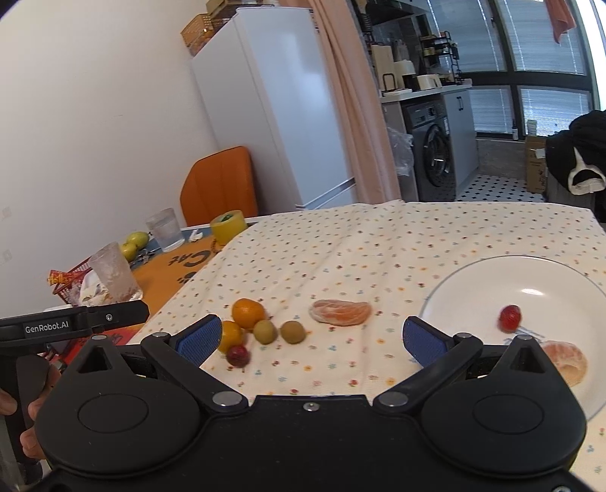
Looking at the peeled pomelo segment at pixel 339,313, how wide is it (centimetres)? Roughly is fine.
about 3 cm

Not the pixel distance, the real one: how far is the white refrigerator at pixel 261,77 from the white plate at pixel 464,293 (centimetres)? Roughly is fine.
about 98 cm

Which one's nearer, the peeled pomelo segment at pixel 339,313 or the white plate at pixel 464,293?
the white plate

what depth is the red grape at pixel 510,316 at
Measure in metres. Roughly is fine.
about 0.21 m

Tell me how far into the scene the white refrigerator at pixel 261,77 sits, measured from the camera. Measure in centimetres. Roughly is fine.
about 88 cm

